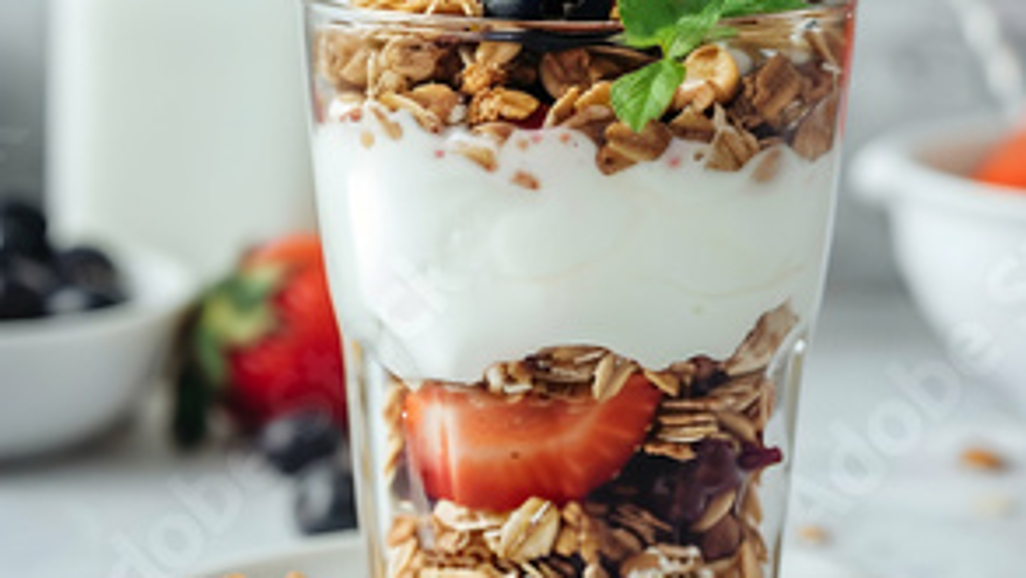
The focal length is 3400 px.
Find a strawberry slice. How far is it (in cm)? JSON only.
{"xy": [523, 443], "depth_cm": 55.3}
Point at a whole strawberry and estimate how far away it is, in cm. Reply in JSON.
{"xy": [260, 341], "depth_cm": 81.8}
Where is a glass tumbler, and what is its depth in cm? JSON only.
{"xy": [572, 355], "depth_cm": 55.1}
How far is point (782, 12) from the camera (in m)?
0.546
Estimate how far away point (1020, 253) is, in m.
0.799
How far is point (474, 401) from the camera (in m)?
0.560
